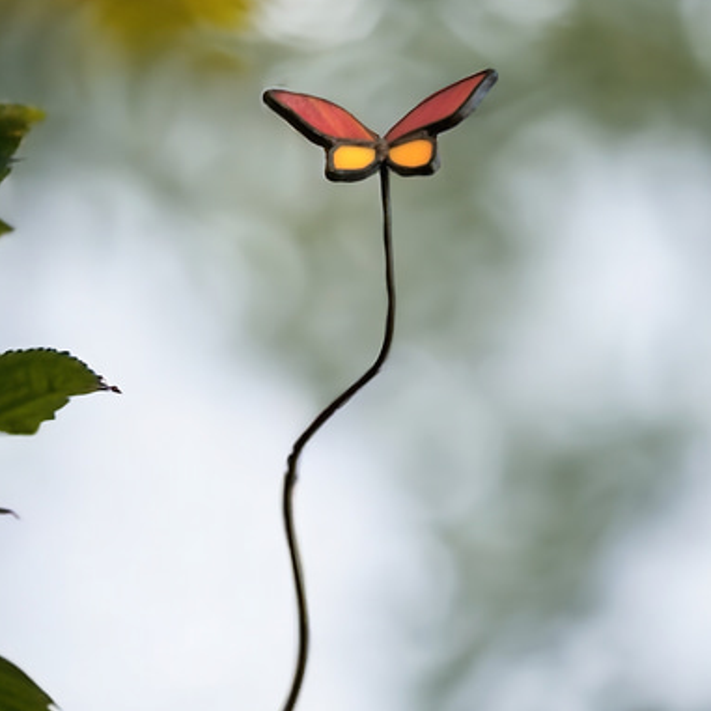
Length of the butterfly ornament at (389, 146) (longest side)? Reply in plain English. That's around 0.070 m.
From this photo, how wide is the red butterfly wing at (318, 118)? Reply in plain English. Around 0.014 m across.
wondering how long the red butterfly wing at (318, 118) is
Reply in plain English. Maybe 0.040 m.
